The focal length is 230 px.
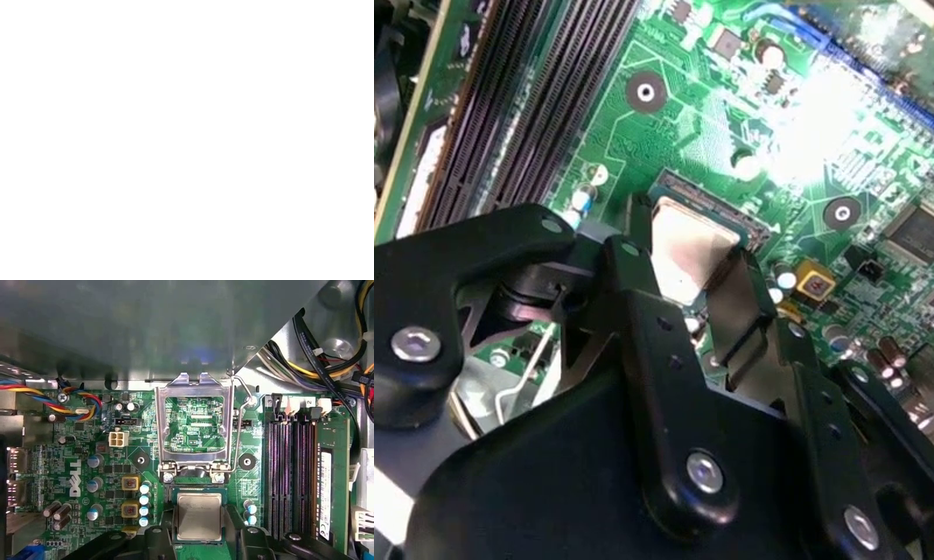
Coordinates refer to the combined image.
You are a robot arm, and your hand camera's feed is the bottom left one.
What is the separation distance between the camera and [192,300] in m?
0.06

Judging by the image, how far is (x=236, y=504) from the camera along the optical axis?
0.542 ft

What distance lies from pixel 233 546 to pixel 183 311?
0.11m

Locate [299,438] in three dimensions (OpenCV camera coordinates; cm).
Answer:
(7.8, 1.1, 16.0)

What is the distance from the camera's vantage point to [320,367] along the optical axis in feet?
0.50

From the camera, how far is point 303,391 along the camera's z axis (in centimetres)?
17.1

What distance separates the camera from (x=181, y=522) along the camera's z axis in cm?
15.5

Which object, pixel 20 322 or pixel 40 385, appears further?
pixel 40 385

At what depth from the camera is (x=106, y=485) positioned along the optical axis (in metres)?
0.16

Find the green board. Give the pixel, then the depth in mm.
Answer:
(88, 473), 163 mm

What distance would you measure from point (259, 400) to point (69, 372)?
5.10 inches

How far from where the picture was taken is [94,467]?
15.7 centimetres

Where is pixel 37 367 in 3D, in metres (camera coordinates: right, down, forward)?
(-0.089, -0.033, 0.136)

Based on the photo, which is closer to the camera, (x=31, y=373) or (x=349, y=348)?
(x=31, y=373)

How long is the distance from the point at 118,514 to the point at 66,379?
0.11 m

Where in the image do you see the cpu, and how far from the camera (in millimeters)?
[198,515], 157 millimeters

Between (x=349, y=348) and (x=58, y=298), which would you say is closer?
(x=58, y=298)

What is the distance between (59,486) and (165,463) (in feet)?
0.26

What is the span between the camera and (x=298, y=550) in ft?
0.32
